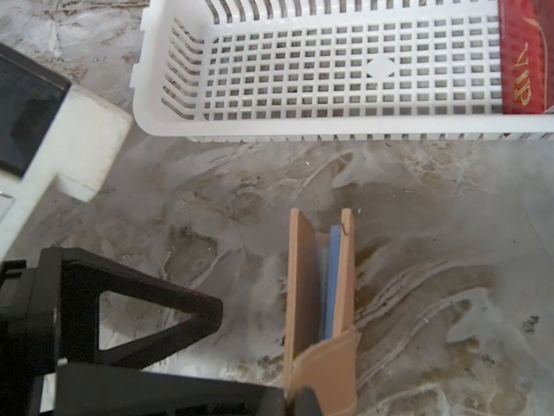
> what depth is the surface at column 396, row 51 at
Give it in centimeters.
About 23.6 cm.
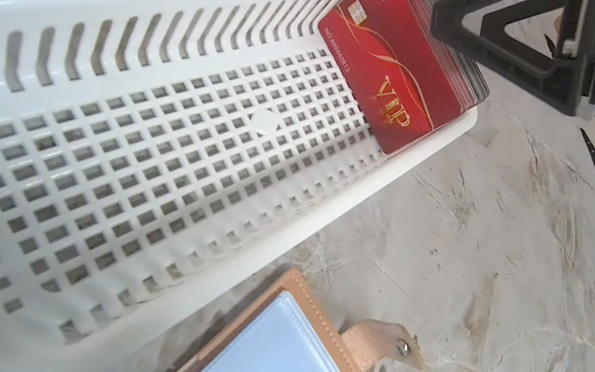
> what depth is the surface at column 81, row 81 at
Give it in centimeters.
About 18.3 cm.
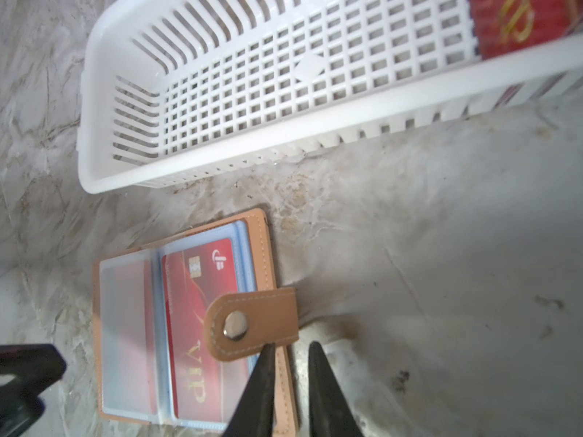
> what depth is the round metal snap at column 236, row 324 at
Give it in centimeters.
About 8.8 cm.
